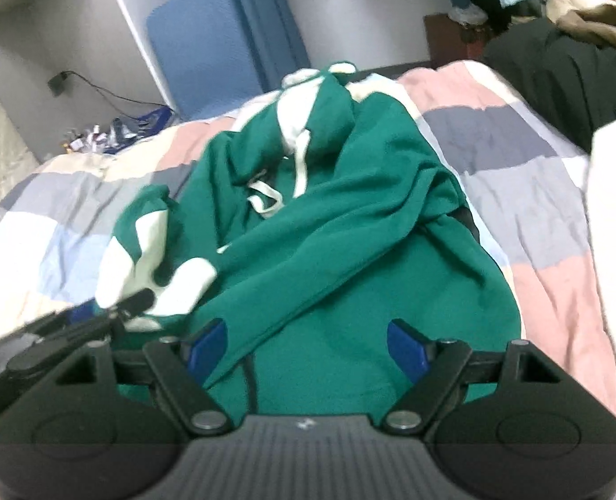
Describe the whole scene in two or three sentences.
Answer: A green garment with white trim and drawstrings lies spread out on bedding patterned in pink, grey and white. A black gripper with blue parts reaches in from the bottom of the view. Behind the bedding are something blue, a grey wall and some dark fabric to the right.
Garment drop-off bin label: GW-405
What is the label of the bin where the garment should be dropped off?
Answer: The garment drop-off bin is labelled GW-405.
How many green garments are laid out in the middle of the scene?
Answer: Just one
The green hoodie at x=347, y=255 is less than 40 cm from camera, true? Write 1 for yes and 0 for no.
Answer: 1
Less than 80 cm between the lens and the spot at x=370, y=179? Write 1 for yes and 0 for no.
Answer: 1
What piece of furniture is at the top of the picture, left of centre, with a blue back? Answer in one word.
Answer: Chair
